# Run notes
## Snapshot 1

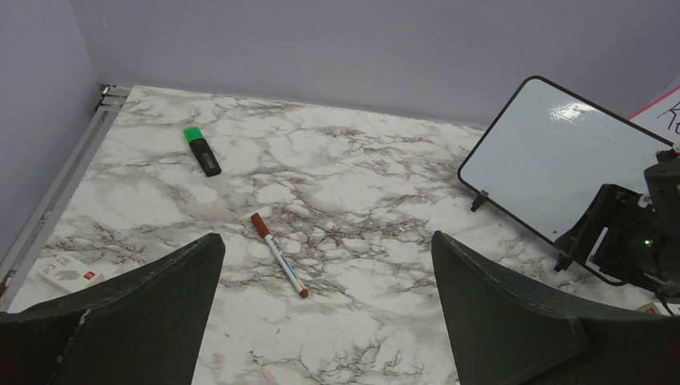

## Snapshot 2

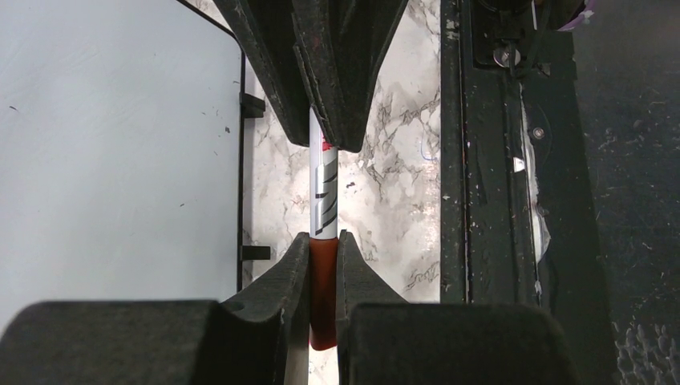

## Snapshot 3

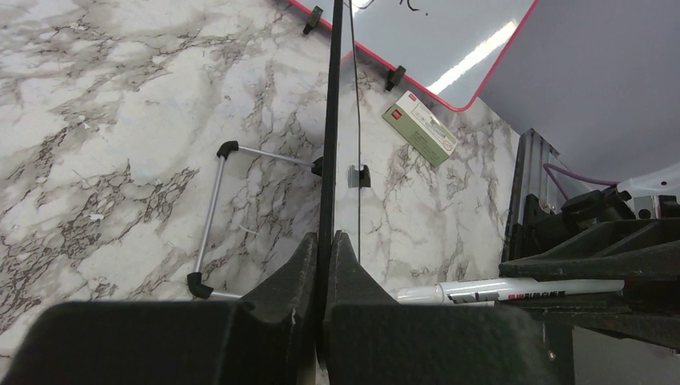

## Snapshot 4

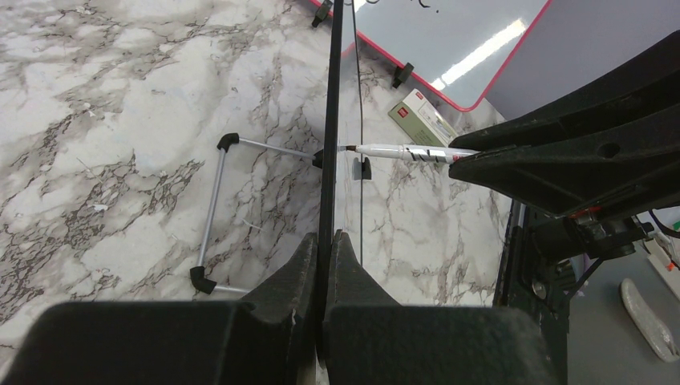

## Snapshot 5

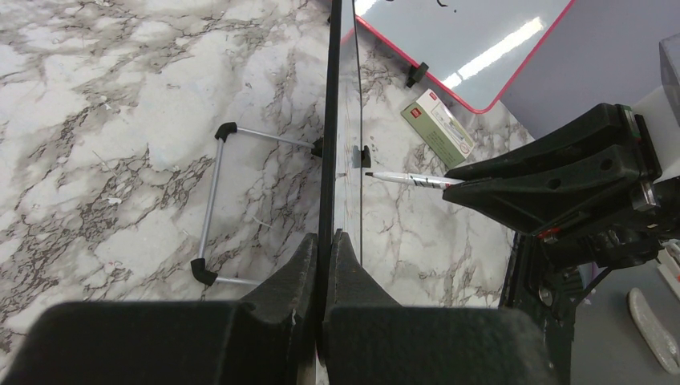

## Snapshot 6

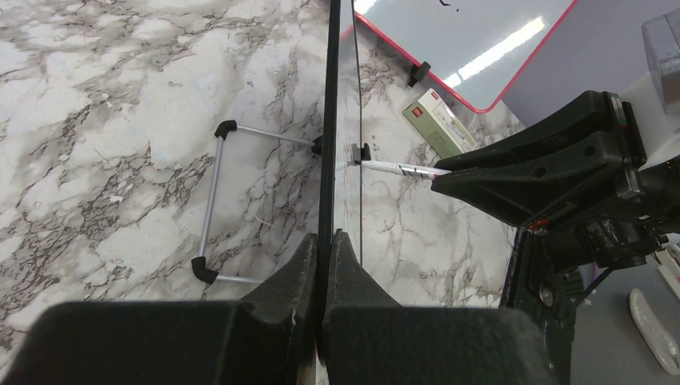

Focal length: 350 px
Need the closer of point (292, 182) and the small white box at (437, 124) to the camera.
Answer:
Pretty sure it's point (292, 182).
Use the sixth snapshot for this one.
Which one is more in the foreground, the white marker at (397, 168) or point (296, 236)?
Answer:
The white marker at (397, 168).
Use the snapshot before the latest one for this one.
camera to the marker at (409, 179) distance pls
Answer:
28.8 cm.
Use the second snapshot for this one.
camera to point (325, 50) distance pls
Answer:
About 9.4 cm from the camera.
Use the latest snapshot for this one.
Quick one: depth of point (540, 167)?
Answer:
The depth is 23.5 cm.
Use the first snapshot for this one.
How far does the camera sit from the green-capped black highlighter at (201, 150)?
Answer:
The camera is 53.6 cm from the green-capped black highlighter at (201, 150).
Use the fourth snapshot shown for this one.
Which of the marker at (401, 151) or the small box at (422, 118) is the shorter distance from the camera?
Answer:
Closer: the marker
